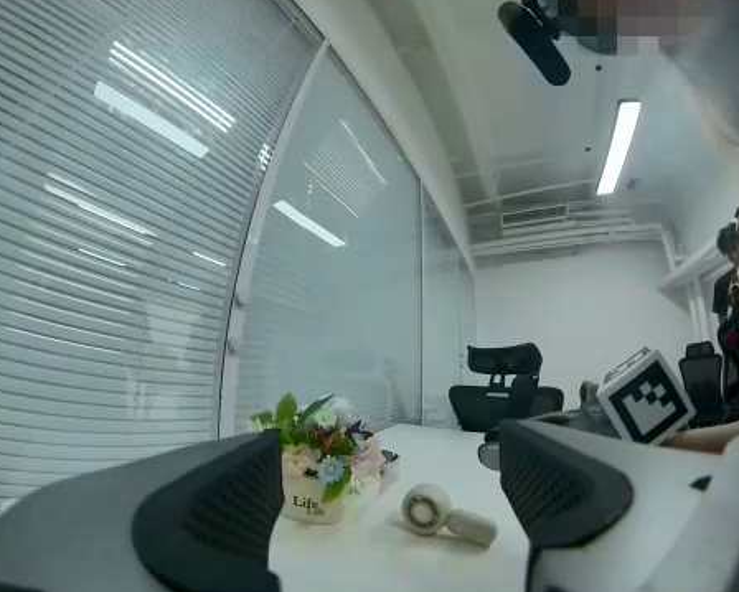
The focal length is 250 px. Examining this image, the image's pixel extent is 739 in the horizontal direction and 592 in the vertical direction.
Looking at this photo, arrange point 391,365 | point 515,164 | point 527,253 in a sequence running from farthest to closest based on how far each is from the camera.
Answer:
point 527,253 → point 515,164 → point 391,365

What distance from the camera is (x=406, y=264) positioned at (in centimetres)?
133.5

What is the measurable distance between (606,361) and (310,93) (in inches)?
153.75

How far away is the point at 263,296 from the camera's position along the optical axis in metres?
0.569

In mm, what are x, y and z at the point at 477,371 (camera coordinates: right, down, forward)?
(511, 363, 1086)

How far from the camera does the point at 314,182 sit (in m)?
0.766

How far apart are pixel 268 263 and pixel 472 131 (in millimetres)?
2612

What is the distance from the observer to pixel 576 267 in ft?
9.228

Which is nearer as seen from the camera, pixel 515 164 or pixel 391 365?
pixel 391 365

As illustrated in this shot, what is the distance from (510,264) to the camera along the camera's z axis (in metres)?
3.327

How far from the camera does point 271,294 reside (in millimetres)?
590

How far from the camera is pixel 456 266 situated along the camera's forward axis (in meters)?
2.453

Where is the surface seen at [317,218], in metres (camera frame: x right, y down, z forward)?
(-0.166, -0.246, 0.765)

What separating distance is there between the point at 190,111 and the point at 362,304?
0.775m

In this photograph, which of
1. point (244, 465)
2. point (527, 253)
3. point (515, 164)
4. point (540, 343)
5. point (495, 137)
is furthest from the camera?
point (527, 253)

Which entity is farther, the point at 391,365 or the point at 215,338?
the point at 391,365

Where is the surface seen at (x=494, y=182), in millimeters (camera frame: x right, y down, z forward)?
(1577, -1471, 2792)

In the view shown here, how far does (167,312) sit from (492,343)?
11.458 ft

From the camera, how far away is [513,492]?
68 mm

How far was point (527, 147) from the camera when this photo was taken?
224.9cm

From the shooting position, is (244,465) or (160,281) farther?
(160,281)

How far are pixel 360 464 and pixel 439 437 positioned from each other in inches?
24.35

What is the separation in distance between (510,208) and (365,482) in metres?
3.783
